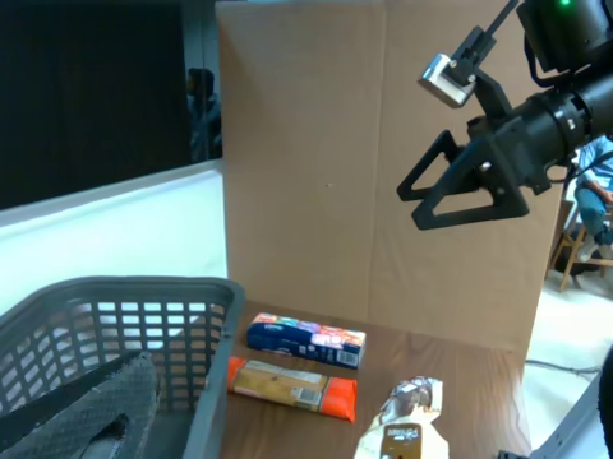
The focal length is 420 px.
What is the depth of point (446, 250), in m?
0.992
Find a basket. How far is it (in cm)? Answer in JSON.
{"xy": [90, 319], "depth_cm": 65.5}
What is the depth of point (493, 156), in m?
0.315
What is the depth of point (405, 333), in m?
1.079
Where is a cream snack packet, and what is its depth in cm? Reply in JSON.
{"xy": [402, 437], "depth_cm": 69.1}
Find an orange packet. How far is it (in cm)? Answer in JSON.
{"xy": [317, 393], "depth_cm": 79.6}
